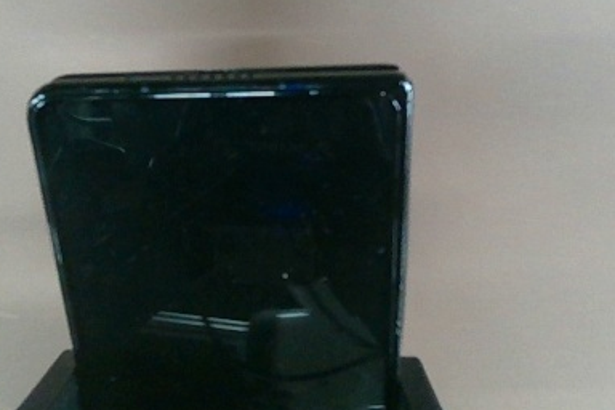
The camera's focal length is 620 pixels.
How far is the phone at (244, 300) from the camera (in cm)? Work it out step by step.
Physical size ~ 6.8 cm
Edge pixels: (64, 300), (401, 300)
Size in the image = 401 - 64 = 337 px
Distance = focal length * physical size / size in the image = 620 * 6.8 / 337 = 12.5 cm
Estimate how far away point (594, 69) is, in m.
0.229
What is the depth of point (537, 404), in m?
0.289
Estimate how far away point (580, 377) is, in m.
0.284
